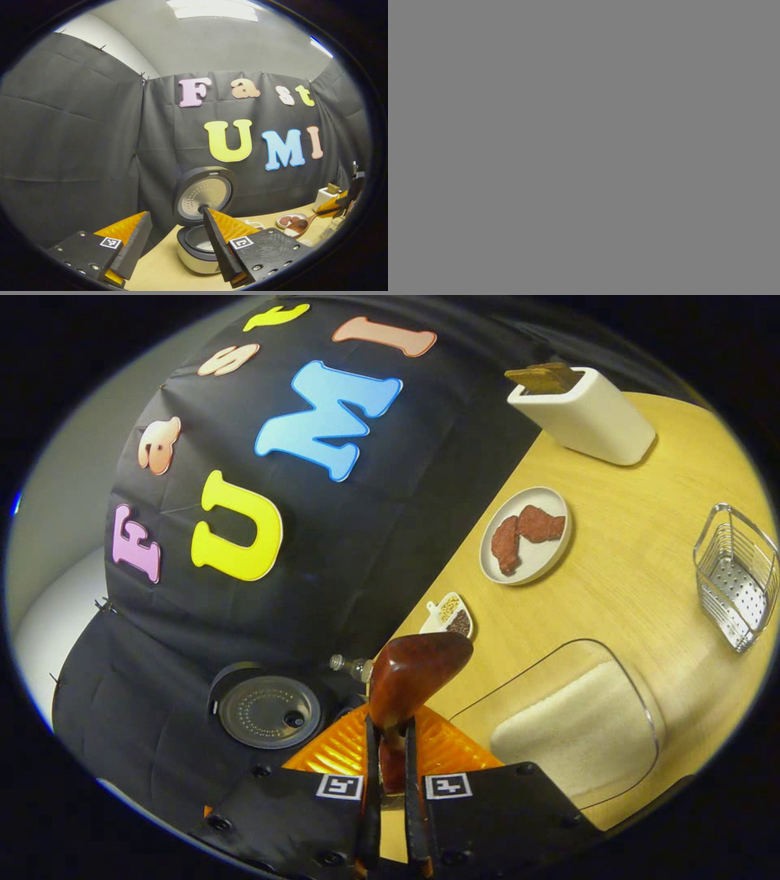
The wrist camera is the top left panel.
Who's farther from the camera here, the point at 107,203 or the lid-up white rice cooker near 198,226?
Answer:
point at 107,203
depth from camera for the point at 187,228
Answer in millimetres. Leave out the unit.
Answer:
387
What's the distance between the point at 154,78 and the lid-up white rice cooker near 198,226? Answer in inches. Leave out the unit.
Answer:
57.6
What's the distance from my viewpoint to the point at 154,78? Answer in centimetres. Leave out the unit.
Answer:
117.0
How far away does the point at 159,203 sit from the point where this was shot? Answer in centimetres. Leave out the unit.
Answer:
87.8
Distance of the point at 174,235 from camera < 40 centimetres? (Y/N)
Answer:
N
